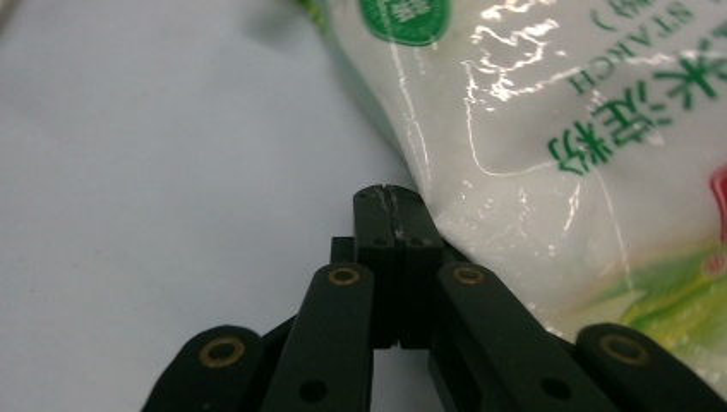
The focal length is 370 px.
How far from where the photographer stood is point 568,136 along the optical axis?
94 mm

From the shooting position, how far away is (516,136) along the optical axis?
9.5 cm

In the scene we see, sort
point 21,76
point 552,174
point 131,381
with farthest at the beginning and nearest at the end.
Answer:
point 21,76, point 131,381, point 552,174

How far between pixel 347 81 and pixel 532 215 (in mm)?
66

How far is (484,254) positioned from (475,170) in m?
0.02

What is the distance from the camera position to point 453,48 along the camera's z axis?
0.329 ft

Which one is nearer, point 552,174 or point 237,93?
point 552,174

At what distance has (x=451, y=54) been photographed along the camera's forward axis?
10.0 cm

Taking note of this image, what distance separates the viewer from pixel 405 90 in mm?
100

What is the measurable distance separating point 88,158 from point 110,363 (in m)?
0.08

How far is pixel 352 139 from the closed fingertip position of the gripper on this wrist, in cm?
3.2

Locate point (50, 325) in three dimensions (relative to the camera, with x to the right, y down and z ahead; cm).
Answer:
(-10.7, 4.1, 12.7)

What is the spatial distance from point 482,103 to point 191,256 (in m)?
0.10

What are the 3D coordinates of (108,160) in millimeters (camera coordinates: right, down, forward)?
(-96, -17, 139)

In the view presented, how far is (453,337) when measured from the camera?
0.216ft

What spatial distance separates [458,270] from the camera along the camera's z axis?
7.5cm

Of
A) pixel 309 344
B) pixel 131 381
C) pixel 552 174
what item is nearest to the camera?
pixel 309 344

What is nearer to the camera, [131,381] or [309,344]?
[309,344]

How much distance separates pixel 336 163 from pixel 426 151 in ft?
0.11

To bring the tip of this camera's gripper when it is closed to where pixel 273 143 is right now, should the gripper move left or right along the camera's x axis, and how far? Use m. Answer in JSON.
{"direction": "left", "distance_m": 0.039}

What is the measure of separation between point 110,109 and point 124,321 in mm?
83

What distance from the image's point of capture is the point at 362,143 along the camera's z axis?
121 millimetres

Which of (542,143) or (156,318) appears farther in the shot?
(156,318)

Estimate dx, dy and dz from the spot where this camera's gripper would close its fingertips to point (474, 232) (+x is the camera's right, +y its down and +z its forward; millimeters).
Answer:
(18, 0, -22)

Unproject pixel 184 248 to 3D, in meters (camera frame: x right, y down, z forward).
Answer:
(-0.059, 0.014, 0.122)

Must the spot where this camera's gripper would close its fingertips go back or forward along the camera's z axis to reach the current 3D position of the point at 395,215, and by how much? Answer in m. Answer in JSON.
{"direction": "back", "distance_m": 0.022}

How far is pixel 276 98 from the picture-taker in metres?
0.13
